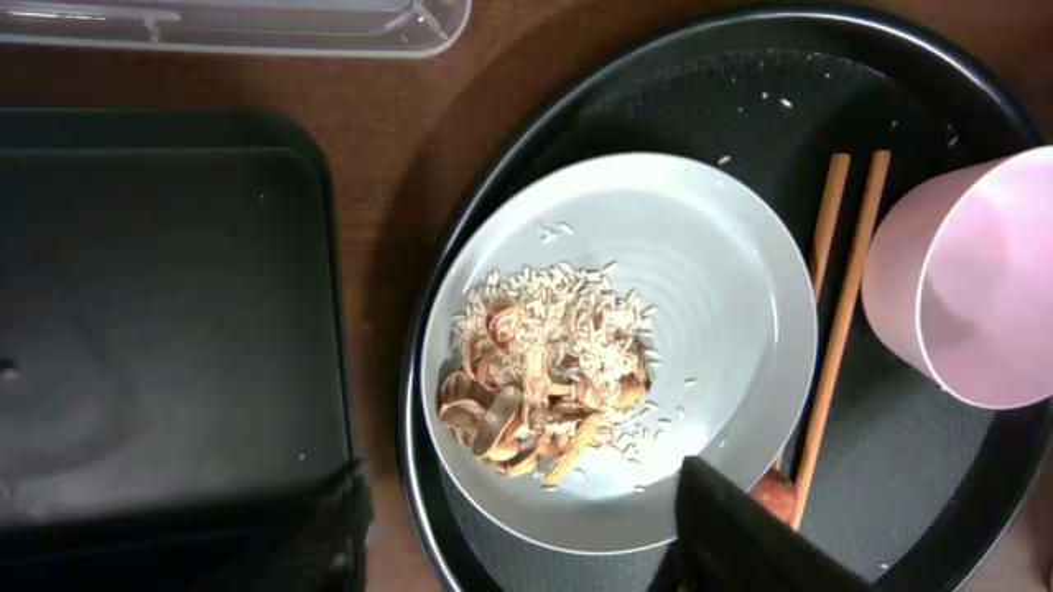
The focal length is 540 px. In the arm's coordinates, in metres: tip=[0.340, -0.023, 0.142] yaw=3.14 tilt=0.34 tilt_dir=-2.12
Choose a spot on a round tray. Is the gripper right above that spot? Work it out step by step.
Round tray: at (774, 87)
Spot straight below the gripper: (467, 321)
Gap right in the image ≈ 0.143 m
Gap up in the image ≈ 0.104 m
Image right, in the arm's axes = (cos(yaw), sin(yaw)) = (cos(3.14), sin(3.14)) = (-1.000, 0.002)
Image up, in the arm's axes = (-sin(yaw), cos(yaw)) = (-0.002, -1.000)
Move = gap right · image right + gap up · image up = 0.143 · (-1.000, 0.002) + 0.104 · (-0.002, -1.000) = (-0.143, -0.104) m
Goal = tip + move = (0.340, -0.023) + (-0.143, -0.104) = (0.197, -0.127) m
Distance to move = √((-0.143)² + (-0.104)²) = 0.177 m
Lined up (within 0.02 m)? 0.177 ≥ 0.02, so no
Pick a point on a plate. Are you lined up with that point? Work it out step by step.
Plate: at (652, 212)
Spot straight below the gripper: (467, 321)
Gap right in the image ≈ 0.083 m
Gap up in the image ≈ 0.046 m
Image right, in the arm's axes = (cos(yaw), sin(yaw)) = (cos(3.14), sin(3.14)) = (-1.000, 0.002)
Image up, in the arm's axes = (-sin(yaw), cos(yaw)) = (-0.002, -1.000)
Move = gap right · image right + gap up · image up = 0.083 · (-1.000, 0.002) + 0.046 · (-0.002, -1.000) = (-0.083, -0.046) m
Goal = tip + move = (0.340, -0.023) + (-0.083, -0.046) = (0.257, -0.069) m
Distance to move = √((-0.083)² + (-0.046)²) = 0.095 m
Lined up (within 0.02 m)? 0.095 ≥ 0.02, so no
